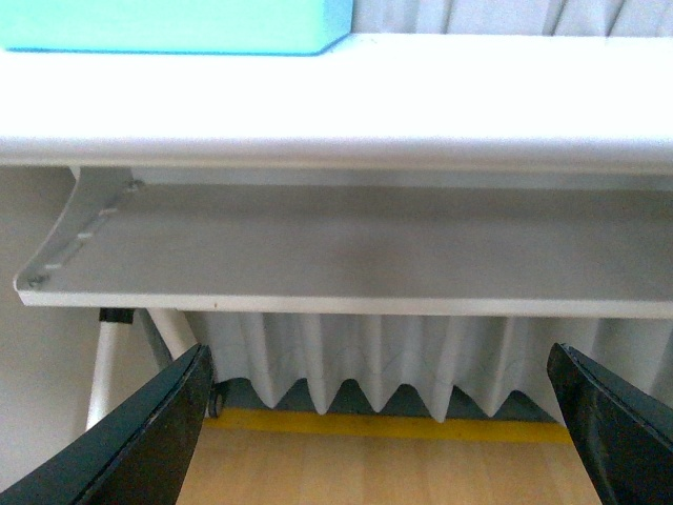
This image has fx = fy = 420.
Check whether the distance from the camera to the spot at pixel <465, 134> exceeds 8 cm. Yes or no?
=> yes
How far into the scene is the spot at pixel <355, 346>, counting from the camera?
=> The z-distance from the camera to the spot at pixel <355, 346> is 82.0 cm.
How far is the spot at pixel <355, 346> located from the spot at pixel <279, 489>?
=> The Euclidean distance from the spot at pixel <355, 346> to the spot at pixel <279, 489> measures 30.0 cm.
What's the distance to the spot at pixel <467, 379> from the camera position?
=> The range from the camera to the spot at pixel <467, 379> is 86.0 cm.
